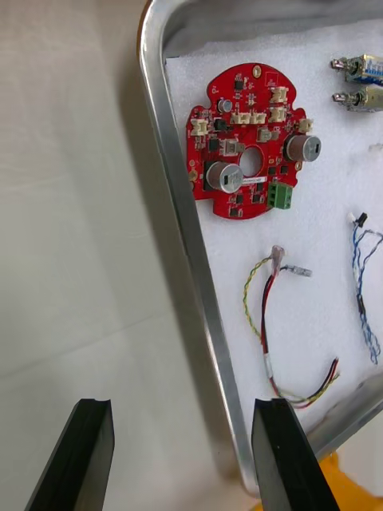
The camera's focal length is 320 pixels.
<question>Which is longer in reality, the silver cylinder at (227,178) or the circuit board at (243,107)?
a: the silver cylinder b: the circuit board</question>
<answer>b</answer>
<question>In camera-relative terms, what left/right, up/down and forward/back movement carries the circuit board at (243,107) to the position of the metal tray at (163,29)?
a: right 4.6 cm; up 2.0 cm; back 3.9 cm b: left 4.6 cm; up 2.0 cm; back 3.9 cm</question>
<answer>b</answer>
<question>Judging by the photo, is the metal tray at (163,29) more to the left or more to the right than the silver cylinder?
a: right b: left</question>
<answer>b</answer>
<question>Up or down: where is the silver cylinder in the image relative to the metal tray at (163,29)?
a: up b: down</question>
<answer>b</answer>
